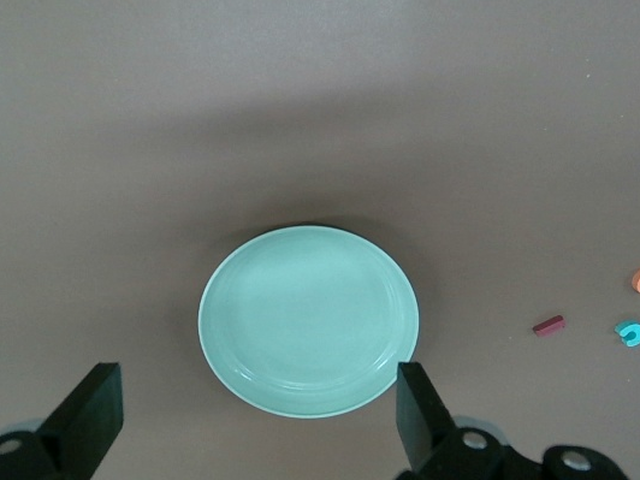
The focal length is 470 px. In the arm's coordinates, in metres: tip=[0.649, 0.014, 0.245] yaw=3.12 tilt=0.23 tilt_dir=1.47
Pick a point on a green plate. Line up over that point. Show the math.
Green plate: pixel (308, 318)
Where the gripper would land: (282, 177)
Offset right in the picture ≈ 0.022 m
Offset up in the picture ≈ -0.136 m
Picture right, in the arm's axes = (cos(yaw), sin(yaw)) = (cos(3.12), sin(3.12)) = (-1.000, 0.022)
Picture up, in the arm's axes = (-sin(yaw), cos(yaw)) = (-0.022, -1.000)
Move = offset right × picture right + offset up × picture up = 0.022 × (-1.000, 0.022) + (-0.136) × (-0.022, -1.000) = (-0.019, 0.136) m
Target = tip + move = (0.649, 0.014) + (-0.019, 0.136) = (0.630, 0.150) m
Length of the move = √((-0.019)² + 0.136²) = 0.137 m
Already lined up (within 0.02 m)? 0.137 ≥ 0.02, so no
